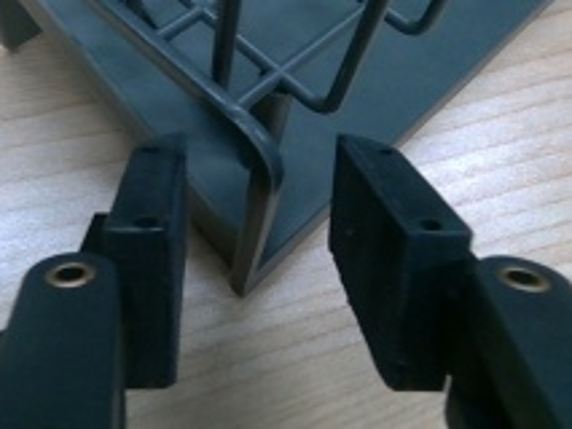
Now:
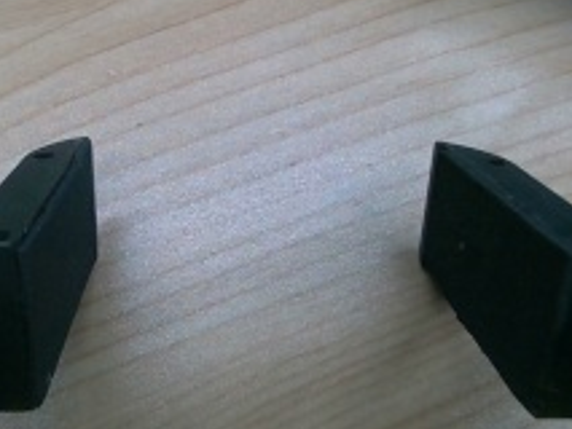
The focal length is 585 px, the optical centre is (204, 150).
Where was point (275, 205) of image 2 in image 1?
hidden
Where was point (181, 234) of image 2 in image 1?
hidden
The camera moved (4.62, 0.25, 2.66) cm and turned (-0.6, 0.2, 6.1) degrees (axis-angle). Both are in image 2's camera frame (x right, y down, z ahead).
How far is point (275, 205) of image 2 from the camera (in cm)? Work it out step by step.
Same point in image 1: hidden, so can't triangulate
Estimated depth ≈ 11.5 cm
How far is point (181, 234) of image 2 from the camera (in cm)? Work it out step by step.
Same point in image 1: hidden, so can't triangulate
Estimated depth ≈ 11.1 cm
